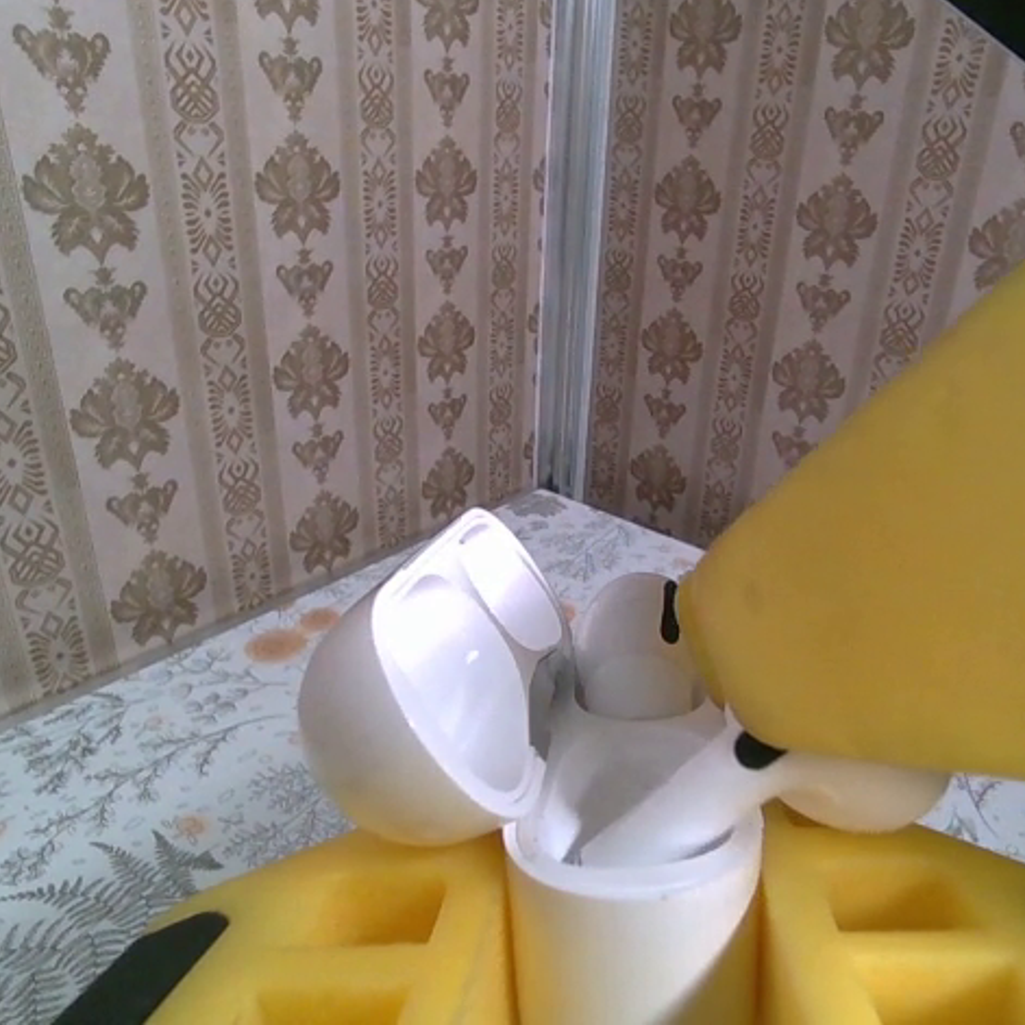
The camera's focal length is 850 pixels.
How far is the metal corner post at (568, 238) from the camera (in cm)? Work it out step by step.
Physical size ≈ 5.5 cm
Edges: (546, 237), (602, 240)
Apparent size = √((602 - 546)² + (240 - 237)²) = 56 px
Distance = focal length × physical size / apparent size = 850 × 5.5 / 56 = 83.5 cm
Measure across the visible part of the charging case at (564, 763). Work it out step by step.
Physical size ≈ 4.3 cm
Edges: (399, 572), (754, 981)
Apparent size = √((754 - 399)² + (981 - 572)²) = 542 px
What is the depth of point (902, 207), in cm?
65.1
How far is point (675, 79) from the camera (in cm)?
72.6
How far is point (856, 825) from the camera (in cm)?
6.9
